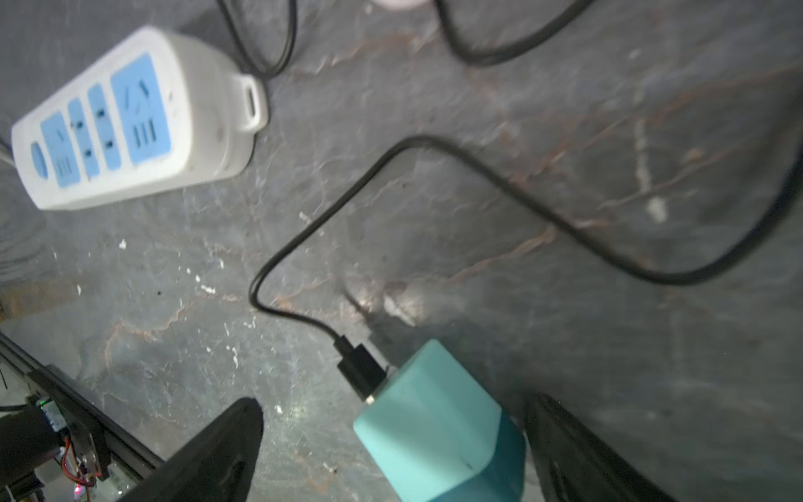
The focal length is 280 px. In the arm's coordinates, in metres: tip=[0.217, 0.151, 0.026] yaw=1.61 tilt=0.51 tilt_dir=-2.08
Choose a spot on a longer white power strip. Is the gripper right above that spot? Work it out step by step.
Longer white power strip: at (152, 124)
Spot straight below the gripper: (395, 410)
Error right in the picture ~ -0.104 m
Error up in the picture ~ 0.091 m
Picture right, in the arm's axes = (cos(yaw), sin(yaw)) = (cos(1.61), sin(1.61)) = (-0.039, 0.999)
Picture up, in the arm's axes = (-sin(yaw), cos(yaw)) = (-0.999, -0.039)
Move = error right * picture right + error up * picture up = -0.104 * (-0.039, 0.999) + 0.091 * (-0.999, -0.039) = (-0.087, -0.107) m
Target = tip + move = (0.217, 0.151) + (-0.087, -0.107) = (0.130, 0.044) m
Distance to move = sqrt((-0.087)**2 + (-0.107)**2) = 0.138 m
Lined up (within 0.02 m)? 0.138 >= 0.02, so no
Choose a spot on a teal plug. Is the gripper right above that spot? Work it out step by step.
Teal plug: at (441, 440)
Spot straight below the gripper: (395, 410)
Error right in the picture ~ 0.018 m
Error up in the picture ~ 0.000 m
Picture right, in the arm's axes = (cos(yaw), sin(yaw)) = (cos(1.61), sin(1.61)) = (-0.039, 0.999)
Picture up, in the arm's axes = (-sin(yaw), cos(yaw)) = (-0.999, -0.039)
Move = error right * picture right + error up * picture up = 0.018 * (-0.039, 0.999) + 0.000 * (-0.999, -0.039) = (-0.001, 0.018) m
Target = tip + move = (0.217, 0.151) + (-0.001, 0.018) = (0.216, 0.169) m
Distance to move = sqrt((-0.001)**2 + 0.018**2) = 0.018 m
Lined up (within 0.02 m)? 0.018 < 0.02, so yes
